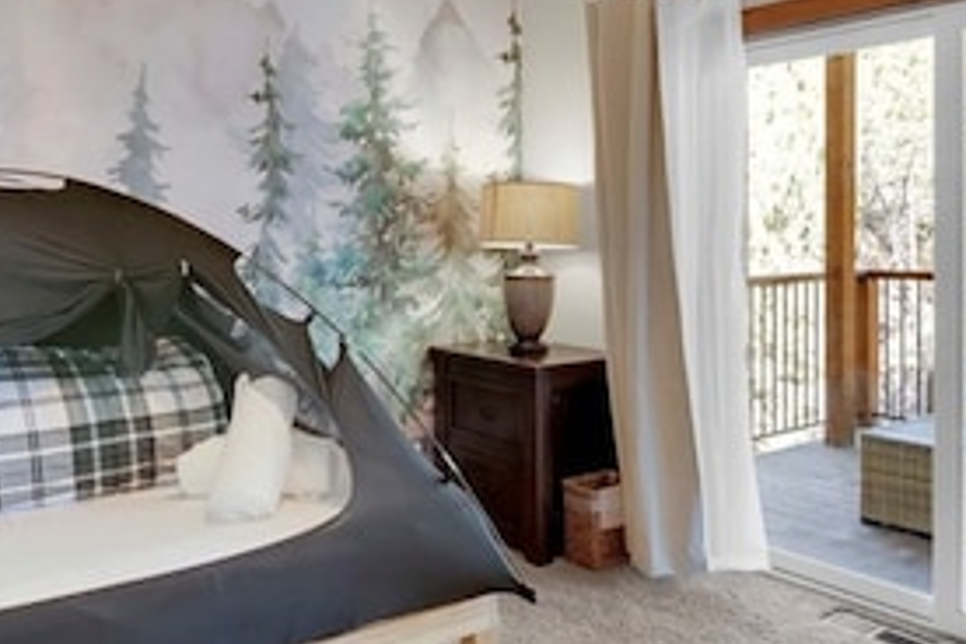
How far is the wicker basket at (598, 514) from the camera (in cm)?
344.3
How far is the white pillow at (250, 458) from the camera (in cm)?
242.8
